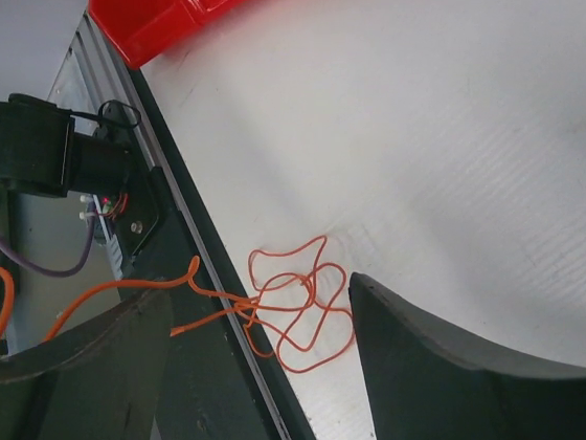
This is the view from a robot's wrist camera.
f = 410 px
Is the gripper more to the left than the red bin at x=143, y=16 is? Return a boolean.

false

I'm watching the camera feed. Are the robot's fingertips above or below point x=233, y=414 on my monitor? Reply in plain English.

In the picture, the robot's fingertips are above point x=233, y=414.

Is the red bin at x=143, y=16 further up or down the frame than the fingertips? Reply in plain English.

In the frame, the red bin at x=143, y=16 appears further up.

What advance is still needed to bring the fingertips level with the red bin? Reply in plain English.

That'd be 34.4 centimeters.

